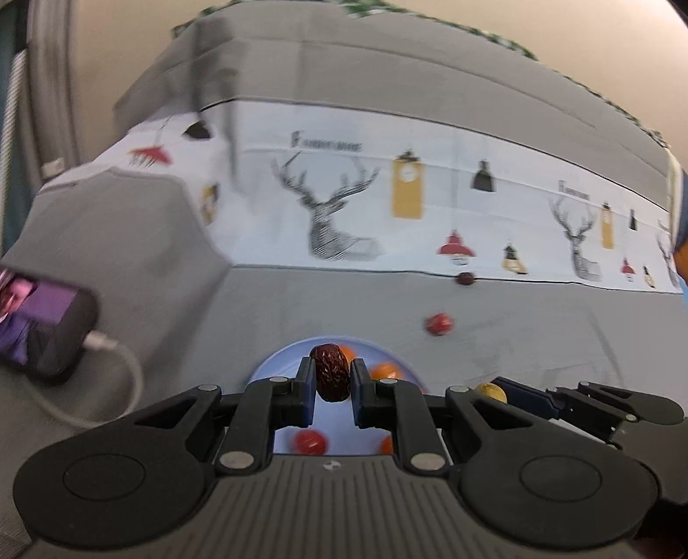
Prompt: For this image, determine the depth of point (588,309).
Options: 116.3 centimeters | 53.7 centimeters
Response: 53.7 centimeters

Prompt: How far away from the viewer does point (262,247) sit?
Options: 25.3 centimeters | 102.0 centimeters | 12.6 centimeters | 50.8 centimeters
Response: 50.8 centimeters

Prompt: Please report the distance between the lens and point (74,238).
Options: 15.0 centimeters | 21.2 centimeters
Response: 21.2 centimeters

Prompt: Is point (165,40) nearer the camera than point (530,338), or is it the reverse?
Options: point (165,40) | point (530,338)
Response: point (530,338)

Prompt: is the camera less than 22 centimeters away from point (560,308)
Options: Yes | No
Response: No

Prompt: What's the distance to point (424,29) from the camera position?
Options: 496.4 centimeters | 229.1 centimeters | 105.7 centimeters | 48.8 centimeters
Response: 48.8 centimeters

